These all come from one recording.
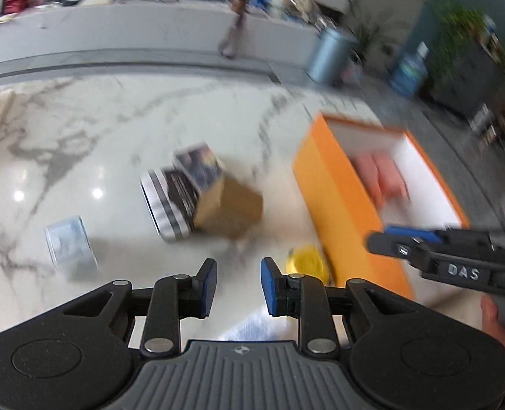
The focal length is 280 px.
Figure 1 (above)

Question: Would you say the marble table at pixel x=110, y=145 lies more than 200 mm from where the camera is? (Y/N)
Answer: Y

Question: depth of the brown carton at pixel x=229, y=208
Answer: Close to 298 mm.

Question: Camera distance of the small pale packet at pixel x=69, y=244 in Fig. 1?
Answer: It's 244 mm away.

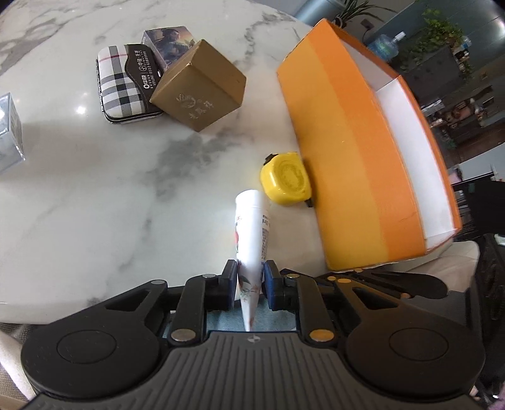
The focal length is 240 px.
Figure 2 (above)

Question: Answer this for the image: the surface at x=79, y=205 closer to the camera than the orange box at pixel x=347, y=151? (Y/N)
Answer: Y

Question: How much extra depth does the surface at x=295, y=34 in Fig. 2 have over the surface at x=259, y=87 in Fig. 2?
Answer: Roughly 120 mm farther from the camera.

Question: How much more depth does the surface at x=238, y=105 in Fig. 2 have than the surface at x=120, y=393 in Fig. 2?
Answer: Just about 141 mm.

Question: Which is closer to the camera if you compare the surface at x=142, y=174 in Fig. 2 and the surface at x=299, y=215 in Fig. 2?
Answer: That would be the surface at x=142, y=174 in Fig. 2.

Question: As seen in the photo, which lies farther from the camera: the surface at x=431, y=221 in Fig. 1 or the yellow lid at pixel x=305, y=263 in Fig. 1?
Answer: The farther one is the surface at x=431, y=221 in Fig. 1.

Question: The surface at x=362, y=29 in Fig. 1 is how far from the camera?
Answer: Roughly 1712 mm from the viewpoint.

